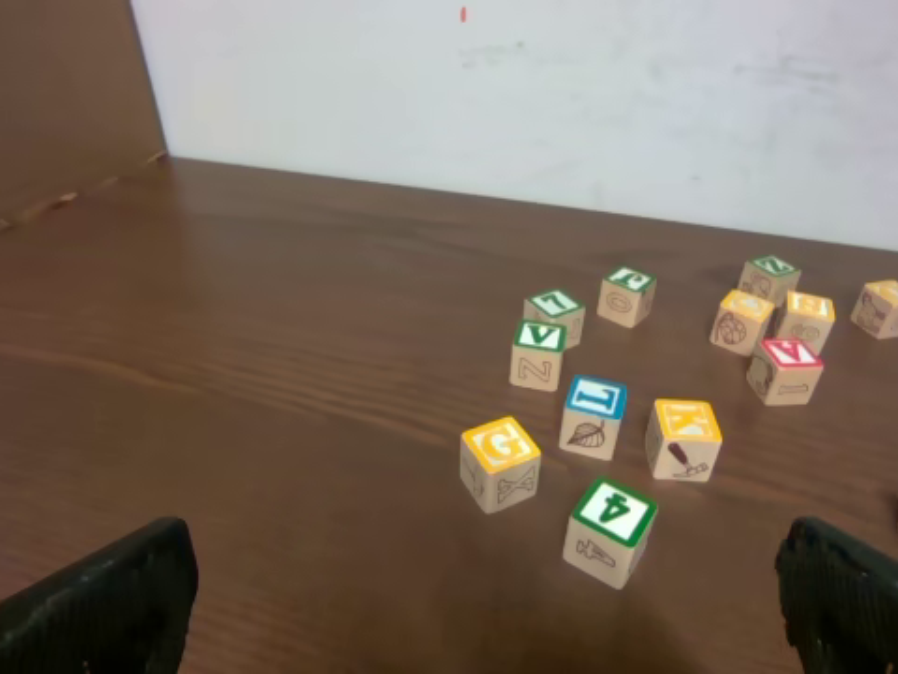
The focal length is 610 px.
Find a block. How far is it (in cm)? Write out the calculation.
Location: (612, 517)
Edges: (588, 572), (630, 488)
Size in the image = sqrt((630 - 588)**2 + (572 - 488)**2) = 94 px
Actual size ~ 4.1 cm
Distance = focal length * actual size / size in the image = 610 * 4.1 / 94 = 26.6 cm
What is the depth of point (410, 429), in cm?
34.4
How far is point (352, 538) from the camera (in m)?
0.28
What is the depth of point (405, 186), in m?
0.64
